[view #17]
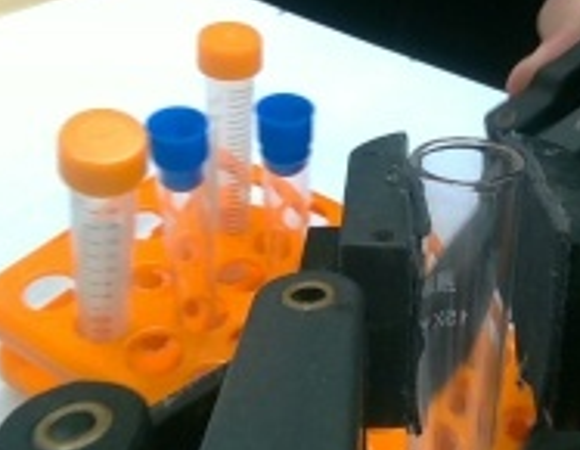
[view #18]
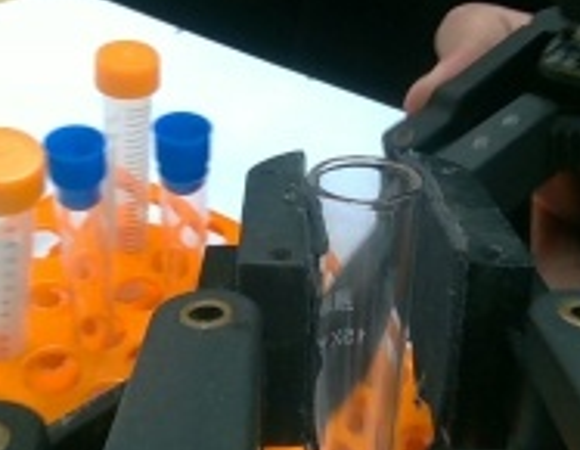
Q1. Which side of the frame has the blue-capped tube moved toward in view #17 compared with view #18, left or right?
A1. right

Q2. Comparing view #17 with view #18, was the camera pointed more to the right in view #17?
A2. no

